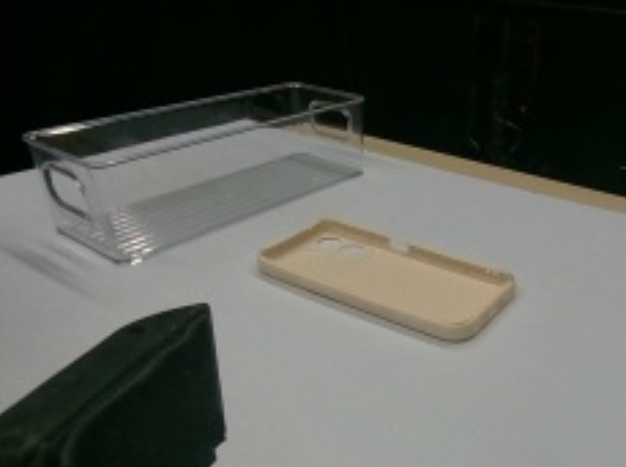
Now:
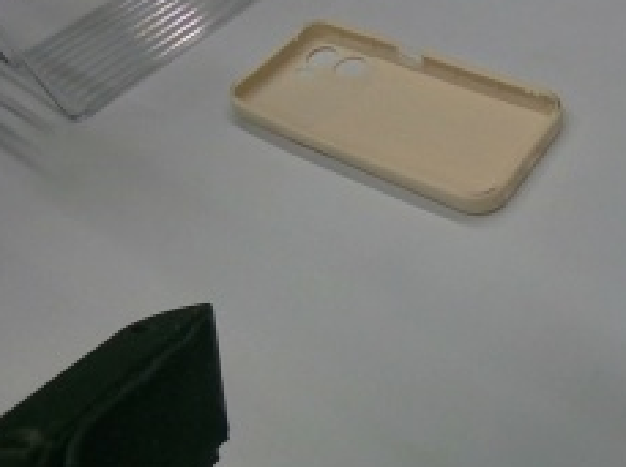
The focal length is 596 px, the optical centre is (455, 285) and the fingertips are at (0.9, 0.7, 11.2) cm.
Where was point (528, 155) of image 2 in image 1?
[491, 305]
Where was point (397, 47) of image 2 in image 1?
[390, 239]
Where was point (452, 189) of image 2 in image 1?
[433, 320]
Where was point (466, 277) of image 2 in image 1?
[445, 378]
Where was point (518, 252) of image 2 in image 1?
[485, 365]
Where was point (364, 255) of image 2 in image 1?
[362, 361]
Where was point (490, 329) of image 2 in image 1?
[466, 411]
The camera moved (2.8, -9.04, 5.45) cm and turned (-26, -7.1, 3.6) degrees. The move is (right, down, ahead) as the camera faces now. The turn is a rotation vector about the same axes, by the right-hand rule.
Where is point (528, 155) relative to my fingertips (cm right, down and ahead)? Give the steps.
Same point in image 1: (491, 305)
Lens distortion: small
With the camera's turn undone = (491, 305) rotated by (26, 7.1, -3.6) degrees = (567, 11)
Shift in y = 11 - 155 = -144 px
Pixels from centre = 11 - 285 = -274 px
Depth = (focal length * move down - pixels from centre * move ahead) / shift = (596 * (-9.04) - (-274) * 5.45) / (-144) = (-5387.84 - (-1493.3)) / (-144) = -3894.54 / (-144) = 27.0 cm
Right of the camera = (x - centre x) * depth / focal length = (528 - 455) * 27.0 / 596 = 3.3 cm
Down from the camera = (y - centre y) * depth / focal length = (155 - 285) * 27.0 / 596 = -5.9 cm
From the fingertips = (right, down, depth) - fingertips = (3.3, -5.9, 27.0) - (0.9, 0.7, 11.2) = (2.4, -6.6, 15.8) cm
Between the fingers? no
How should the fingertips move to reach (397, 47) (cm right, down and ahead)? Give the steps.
Same point in image 1: (390, 239)
Lens distortion: small
With the camera's turn undone = (390, 239) rotated by (26, 7.1, -3.6) degrees = (449, -61)
Shift in y = -61 - 47 = -108 px
Pixels from centre = -61 - 285 = -346 px
Depth = (focal length * move down - pixels from centre * move ahead) / shift = (596 * (-9.04) - (-346) * 5.45) / (-108) = (-5387.84 - (-1885.7)) / (-108) = -3502.14 / (-108) = 32.4 cm
Right of the camera = (x - centre x) * depth / focal length = (397 - 455) * 32.4 / 596 = -3.2 cm
Down from the camera = (y - centre y) * depth / focal length = (47 - 285) * 32.4 / 596 = -12.9 cm
From the fingertips = (right, down, depth) - fingertips = (-3.2, -12.9, 32.4) - (0.9, 0.7, 11.2) = (-4.1, -13.6, 21.2) cm
Between the fingers? no
